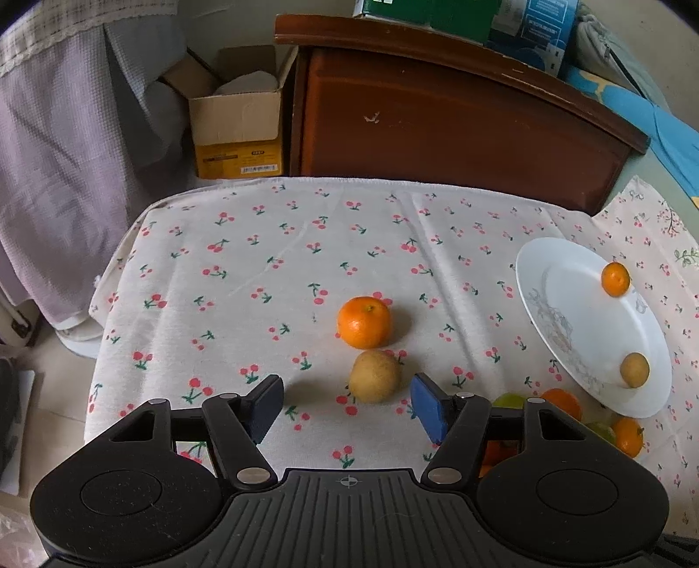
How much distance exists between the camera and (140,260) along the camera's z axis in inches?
8.46

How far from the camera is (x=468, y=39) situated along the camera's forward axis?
0.678 ft

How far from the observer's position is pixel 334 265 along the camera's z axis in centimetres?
24.0

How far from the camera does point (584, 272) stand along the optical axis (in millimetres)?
281

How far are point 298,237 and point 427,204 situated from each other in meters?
0.139

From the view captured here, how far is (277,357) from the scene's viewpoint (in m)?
0.183

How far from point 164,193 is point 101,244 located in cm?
11.9

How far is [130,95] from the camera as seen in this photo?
263 mm

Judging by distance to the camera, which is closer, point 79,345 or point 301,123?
point 301,123

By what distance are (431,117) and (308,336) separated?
0.800ft

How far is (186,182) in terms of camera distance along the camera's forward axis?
42.9cm

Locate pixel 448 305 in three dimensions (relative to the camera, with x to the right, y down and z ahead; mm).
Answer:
(72, 3, 230)

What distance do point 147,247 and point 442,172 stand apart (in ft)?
0.995

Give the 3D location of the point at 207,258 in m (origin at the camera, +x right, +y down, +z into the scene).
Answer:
(-0.106, -0.032, 0.226)

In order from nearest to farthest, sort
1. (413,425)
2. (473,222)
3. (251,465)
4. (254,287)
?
(251,465), (413,425), (254,287), (473,222)

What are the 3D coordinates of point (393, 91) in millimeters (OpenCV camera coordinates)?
(41, -196, 256)

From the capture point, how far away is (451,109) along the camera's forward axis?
0.894 ft

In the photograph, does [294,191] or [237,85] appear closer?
[294,191]

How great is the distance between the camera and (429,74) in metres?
0.242

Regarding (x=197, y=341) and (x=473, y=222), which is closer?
(x=197, y=341)

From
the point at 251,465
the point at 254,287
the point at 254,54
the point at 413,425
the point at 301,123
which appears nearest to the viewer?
the point at 251,465

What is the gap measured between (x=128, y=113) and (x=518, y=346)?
0.470 metres

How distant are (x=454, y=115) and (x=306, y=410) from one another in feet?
0.979
